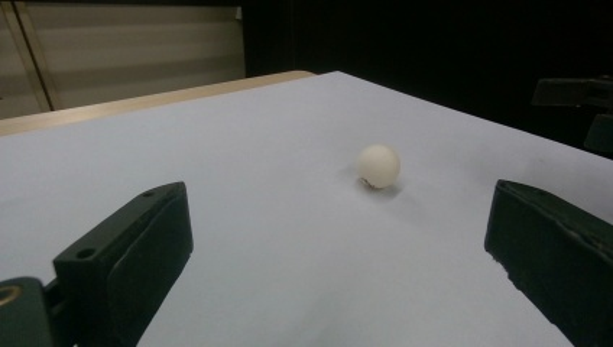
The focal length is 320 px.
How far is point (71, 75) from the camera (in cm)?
123.8
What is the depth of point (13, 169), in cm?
26.6
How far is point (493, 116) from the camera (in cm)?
76.0
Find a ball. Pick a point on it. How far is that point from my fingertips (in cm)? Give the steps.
Where the fingertips would meet: at (333, 194), depth ~ 11.4 cm
Ball: at (379, 165), depth ~ 27.3 cm
Forward = object depth - fingertip depth = 27.3 - 11.4 = 15.9 cm
Right of the fingertips ~ 5.4 cm
Down from the fingertips ~ -1.5 cm
Distance = sqrt(forward**2 + right**2 + down**2) = sqrt(15.9**2 + 5.4**2 + (-1.5)**2) = 16.9 cm
